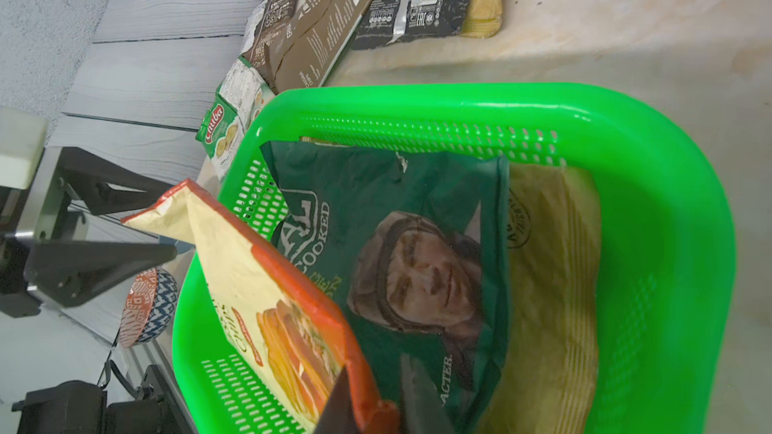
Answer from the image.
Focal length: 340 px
TCP correction for the green basket seen at (665, 281): 9.7 centimetres to the right; 0.5 centimetres up
viewer distance to the black chips bag seen at (421, 2): 33.3 centimetres
the black chips bag seen at (421, 2) left/right from fingers: 3.5 centimetres to the right
TCP approach offset of the green basket seen at (665, 281): 2.7 centimetres
vertical aim offset for the black chips bag seen at (421, 2), gripper frame: 8.0 centimetres up
